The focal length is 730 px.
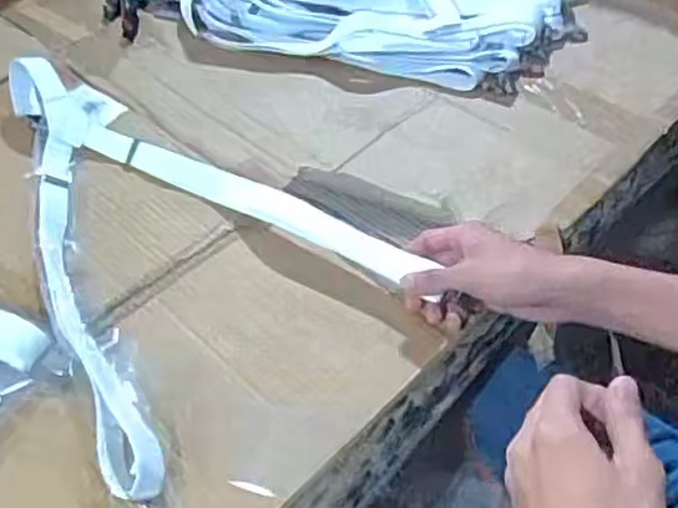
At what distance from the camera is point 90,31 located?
84.5cm

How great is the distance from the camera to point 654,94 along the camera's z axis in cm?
73.6

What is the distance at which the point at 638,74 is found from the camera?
0.763 m

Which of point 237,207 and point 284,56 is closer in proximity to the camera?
point 237,207

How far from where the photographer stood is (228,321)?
573 millimetres

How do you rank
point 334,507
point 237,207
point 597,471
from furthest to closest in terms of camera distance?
point 237,207 > point 334,507 > point 597,471

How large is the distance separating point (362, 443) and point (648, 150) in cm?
39.6

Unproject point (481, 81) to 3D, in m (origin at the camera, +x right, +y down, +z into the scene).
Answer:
(0.148, -0.180, 0.755)

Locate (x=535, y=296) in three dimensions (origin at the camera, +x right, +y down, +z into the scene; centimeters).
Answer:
(13.6, 3.0, 50.8)

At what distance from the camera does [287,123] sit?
2.395ft

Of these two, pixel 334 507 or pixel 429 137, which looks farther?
pixel 429 137

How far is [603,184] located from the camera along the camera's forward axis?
65.9cm

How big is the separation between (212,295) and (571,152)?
1.175 feet

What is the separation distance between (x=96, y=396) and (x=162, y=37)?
47.3cm

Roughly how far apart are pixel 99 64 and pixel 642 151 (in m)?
0.580

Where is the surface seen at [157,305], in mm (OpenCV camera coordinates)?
(-147, 42, 592)

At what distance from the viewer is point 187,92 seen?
77.6 centimetres

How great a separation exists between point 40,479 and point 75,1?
64.5 cm

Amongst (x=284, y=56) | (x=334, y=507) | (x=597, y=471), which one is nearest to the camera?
(x=597, y=471)

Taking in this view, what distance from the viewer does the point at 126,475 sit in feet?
1.544

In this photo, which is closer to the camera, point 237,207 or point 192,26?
point 237,207

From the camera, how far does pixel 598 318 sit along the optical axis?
1.640 feet

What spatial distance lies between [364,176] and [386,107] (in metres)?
0.115
